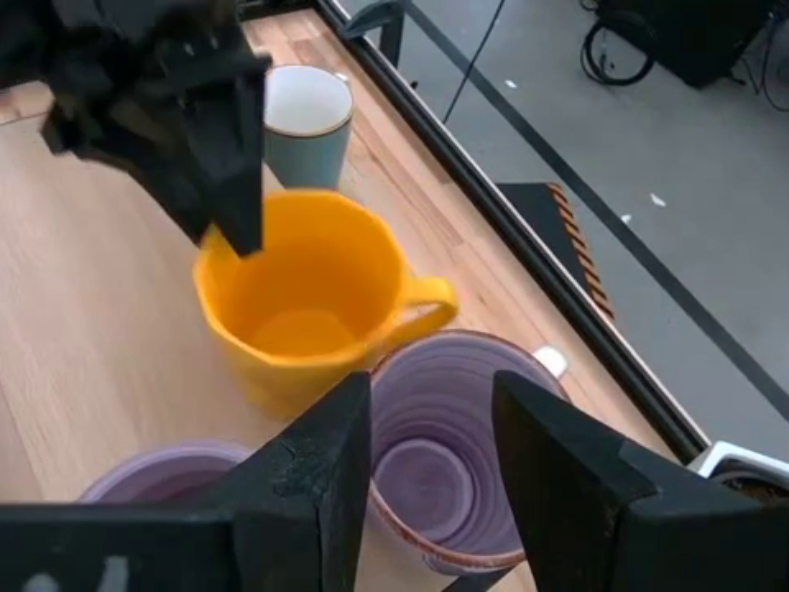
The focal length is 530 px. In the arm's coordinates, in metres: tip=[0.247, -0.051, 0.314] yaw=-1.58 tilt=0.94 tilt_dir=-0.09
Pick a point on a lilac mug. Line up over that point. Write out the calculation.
Lilac mug: at (433, 448)
Going straight down, the gripper lands at: (365, 541)
Offset right in the image ~ 0.028 m
Offset up in the image ~ 0.035 m
Image right, in the arm's axes = (cos(yaw), sin(yaw)) = (cos(-1.58), sin(-1.58)) = (-0.009, -1.000)
Image up, in the arm's axes = (-sin(yaw), cos(yaw)) = (1.000, -0.009)
Move = offset right * image right + offset up * image up = 0.028 * (-0.009, -1.000) + 0.035 * (1.000, -0.009) = (0.035, -0.028) m
New position = tip + move = (0.247, -0.051) + (0.035, -0.028) = (0.282, -0.079) m
Length of the move = sqrt(0.035**2 + (-0.028)**2) = 0.045 m
Lined up before moving (within 0.02 m)? 0.045 >= 0.02, so no
